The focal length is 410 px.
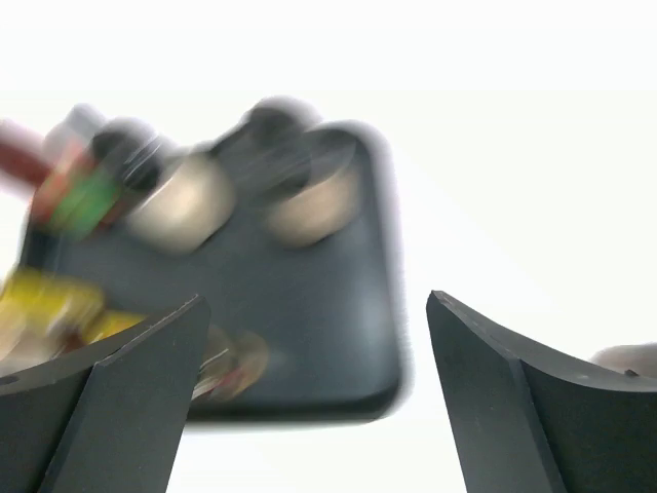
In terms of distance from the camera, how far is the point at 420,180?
340mm

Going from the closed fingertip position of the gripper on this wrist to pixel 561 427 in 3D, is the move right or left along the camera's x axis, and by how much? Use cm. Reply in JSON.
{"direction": "right", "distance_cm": 4.2}

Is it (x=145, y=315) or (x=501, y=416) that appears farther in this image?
(x=145, y=315)

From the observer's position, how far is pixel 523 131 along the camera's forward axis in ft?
1.11

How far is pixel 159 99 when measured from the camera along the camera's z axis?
0.42 metres

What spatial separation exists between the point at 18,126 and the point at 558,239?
0.55m

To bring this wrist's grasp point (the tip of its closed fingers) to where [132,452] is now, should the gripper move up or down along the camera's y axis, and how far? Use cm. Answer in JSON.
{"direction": "down", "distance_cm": 2.8}

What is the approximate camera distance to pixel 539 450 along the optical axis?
0.07 m

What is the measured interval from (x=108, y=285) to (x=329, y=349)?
0.692ft

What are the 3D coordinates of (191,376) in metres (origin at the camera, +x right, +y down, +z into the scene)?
(-0.046, 0.041, 0.132)

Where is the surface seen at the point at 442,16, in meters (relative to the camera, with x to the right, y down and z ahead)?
(0.110, -0.227, 0.390)

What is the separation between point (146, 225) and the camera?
31.7 cm

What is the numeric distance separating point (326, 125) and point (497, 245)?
183 millimetres

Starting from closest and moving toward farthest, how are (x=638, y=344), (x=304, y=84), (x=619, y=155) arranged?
(x=638, y=344) < (x=619, y=155) < (x=304, y=84)

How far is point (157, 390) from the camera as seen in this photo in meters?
0.11

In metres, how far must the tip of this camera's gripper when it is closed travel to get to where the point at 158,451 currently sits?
0.07

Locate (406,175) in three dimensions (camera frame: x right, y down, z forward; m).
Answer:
(0.064, -0.064, 0.344)

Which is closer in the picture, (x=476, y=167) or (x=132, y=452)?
(x=132, y=452)

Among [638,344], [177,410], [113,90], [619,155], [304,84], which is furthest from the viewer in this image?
[113,90]

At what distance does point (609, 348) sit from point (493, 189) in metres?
0.14

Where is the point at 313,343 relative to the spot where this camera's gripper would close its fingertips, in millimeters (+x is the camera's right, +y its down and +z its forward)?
(-8, 53, 163)

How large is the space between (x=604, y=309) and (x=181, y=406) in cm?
29.2

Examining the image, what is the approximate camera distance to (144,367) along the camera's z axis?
3.90 inches

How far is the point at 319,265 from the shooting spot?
0.33 metres

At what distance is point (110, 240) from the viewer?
1.232ft

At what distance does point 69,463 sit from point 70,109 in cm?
47.6

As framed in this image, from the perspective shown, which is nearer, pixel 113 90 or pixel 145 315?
pixel 145 315
